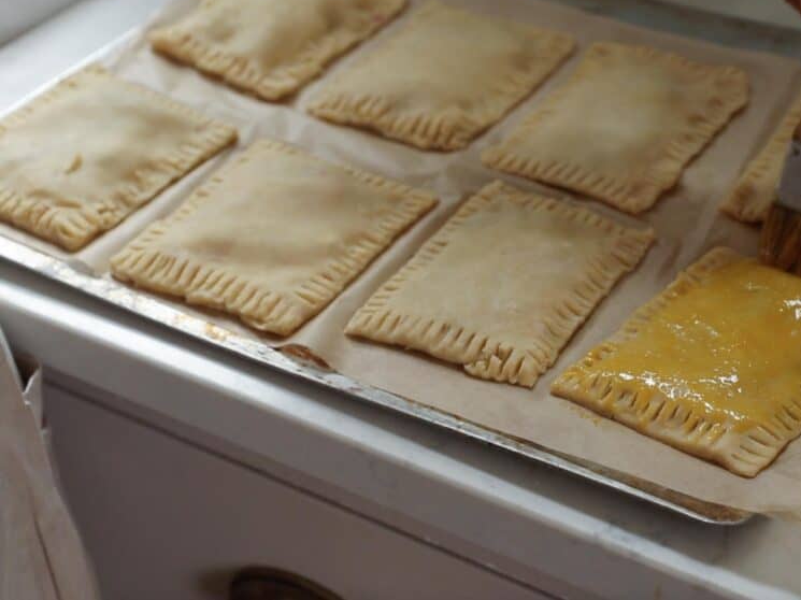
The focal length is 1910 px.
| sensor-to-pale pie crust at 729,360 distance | 67 cm |
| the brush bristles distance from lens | 72 cm |
